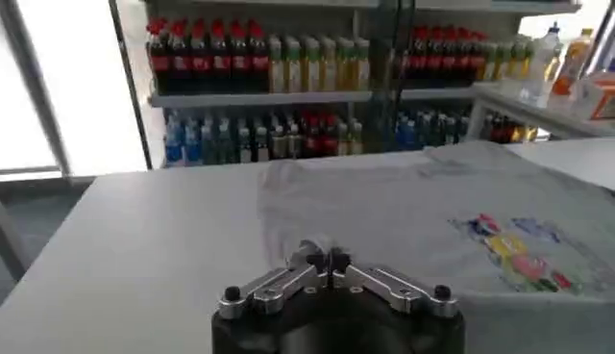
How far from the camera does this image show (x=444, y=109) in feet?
5.35

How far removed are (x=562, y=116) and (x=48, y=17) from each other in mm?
2135

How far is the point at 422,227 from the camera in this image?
0.43 metres

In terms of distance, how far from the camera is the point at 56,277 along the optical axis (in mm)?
338

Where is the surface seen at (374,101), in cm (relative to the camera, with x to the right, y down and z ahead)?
(28.5, -34.4, 136.7)

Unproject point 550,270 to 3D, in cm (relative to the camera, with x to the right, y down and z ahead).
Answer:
(28.3, 10.4, 36.7)

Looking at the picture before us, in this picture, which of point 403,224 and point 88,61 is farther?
point 88,61

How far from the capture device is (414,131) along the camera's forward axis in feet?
4.86

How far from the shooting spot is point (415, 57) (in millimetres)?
1351

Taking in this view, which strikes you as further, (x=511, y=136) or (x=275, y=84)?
(x=511, y=136)

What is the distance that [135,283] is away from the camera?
335mm

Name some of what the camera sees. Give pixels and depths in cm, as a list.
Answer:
- light grey cotton shirt (404,208): 47.3 cm
- pale grey table (144,240): 39.2 cm

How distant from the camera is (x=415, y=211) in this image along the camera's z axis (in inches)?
18.47

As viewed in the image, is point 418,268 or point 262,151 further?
point 262,151

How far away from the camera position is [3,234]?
2.837ft

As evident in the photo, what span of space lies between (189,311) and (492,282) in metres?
0.32

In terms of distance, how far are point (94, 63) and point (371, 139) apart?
4.711 feet

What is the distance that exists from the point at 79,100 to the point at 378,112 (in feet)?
5.05
